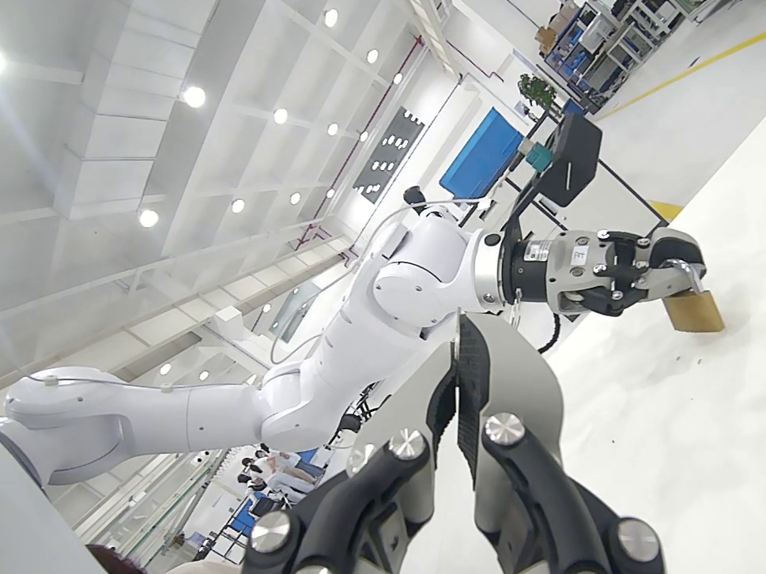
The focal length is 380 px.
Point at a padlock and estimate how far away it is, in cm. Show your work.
Position in the image: (696, 312)
Edges: (665, 310), (705, 290)
Span in the image = √((705 - 665)² + (310 - 290)²) = 45 px
Actual span ≈ 3.3 cm
Depth = focal length · actual span / span in the image = 380 · 3.3 / 45 = 27.9 cm
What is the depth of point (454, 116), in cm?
557.8
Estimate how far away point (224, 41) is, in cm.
317.6
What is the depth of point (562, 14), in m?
4.68
